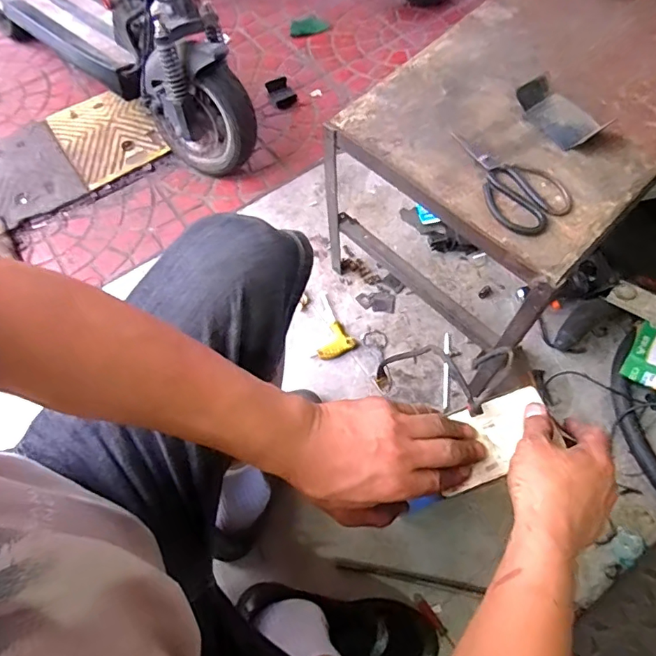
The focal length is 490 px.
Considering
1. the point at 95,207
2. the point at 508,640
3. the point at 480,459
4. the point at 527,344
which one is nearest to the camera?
the point at 508,640

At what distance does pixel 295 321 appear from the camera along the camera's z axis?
0.911 m

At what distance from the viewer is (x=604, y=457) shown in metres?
0.408

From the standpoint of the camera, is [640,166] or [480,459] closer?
[480,459]

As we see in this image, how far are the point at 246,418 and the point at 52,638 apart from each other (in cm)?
16.9

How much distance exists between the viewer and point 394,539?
0.774 metres

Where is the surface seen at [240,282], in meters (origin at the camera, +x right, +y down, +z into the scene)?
(-0.079, -0.041, 0.444)

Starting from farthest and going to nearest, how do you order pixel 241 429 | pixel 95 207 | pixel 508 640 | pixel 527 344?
pixel 95 207
pixel 527 344
pixel 241 429
pixel 508 640

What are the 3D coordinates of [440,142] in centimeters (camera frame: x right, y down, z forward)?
(13.9, -22.9, 60.5)

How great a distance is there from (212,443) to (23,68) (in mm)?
1390

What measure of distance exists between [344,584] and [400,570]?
89 millimetres

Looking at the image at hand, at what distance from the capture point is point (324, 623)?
624mm

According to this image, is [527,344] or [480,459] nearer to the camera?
[480,459]

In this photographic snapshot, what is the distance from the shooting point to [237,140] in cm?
98.4

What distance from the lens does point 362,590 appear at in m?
0.739

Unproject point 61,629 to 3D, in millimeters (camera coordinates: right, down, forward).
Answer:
(-149, 168, 275)

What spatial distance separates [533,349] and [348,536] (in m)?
0.460

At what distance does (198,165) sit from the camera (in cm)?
104.9

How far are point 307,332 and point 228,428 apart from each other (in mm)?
532

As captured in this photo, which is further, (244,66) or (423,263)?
(244,66)

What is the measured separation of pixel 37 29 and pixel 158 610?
1.184 meters

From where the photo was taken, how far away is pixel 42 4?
1.124m

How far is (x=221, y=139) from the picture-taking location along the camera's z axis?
1032mm
